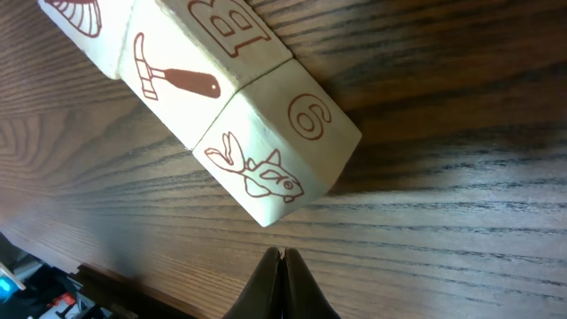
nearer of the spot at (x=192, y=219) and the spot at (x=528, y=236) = the spot at (x=528, y=236)
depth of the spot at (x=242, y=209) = 137 millimetres
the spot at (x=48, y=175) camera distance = 255 millimetres
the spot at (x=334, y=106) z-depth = 83 millimetres
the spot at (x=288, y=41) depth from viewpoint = 83 millimetres
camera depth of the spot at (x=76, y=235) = 311 millimetres
